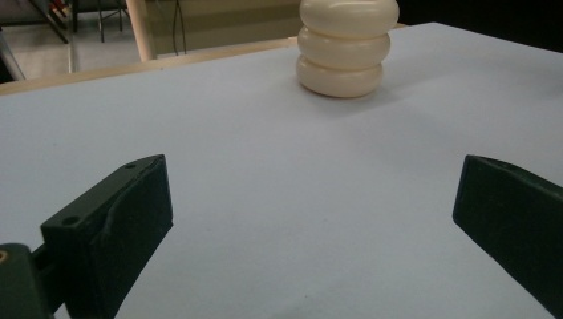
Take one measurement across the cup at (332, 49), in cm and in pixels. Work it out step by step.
Physical size ≈ 9.6 cm
Endpoints: (299, 49), (389, 49)
Apparent size = 389 - 299 = 90 px
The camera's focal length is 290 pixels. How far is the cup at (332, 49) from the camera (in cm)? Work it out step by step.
Depth = focal length · physical size / apparent size = 290 · 9.6 / 90 = 30.9 cm
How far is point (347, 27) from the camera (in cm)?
27.8
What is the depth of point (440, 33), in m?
0.555
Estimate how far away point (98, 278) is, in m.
0.062
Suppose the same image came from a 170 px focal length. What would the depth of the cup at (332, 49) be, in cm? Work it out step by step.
Depth = focal length · physical size / apparent size = 170 · 9.6 / 90 = 18.1 cm
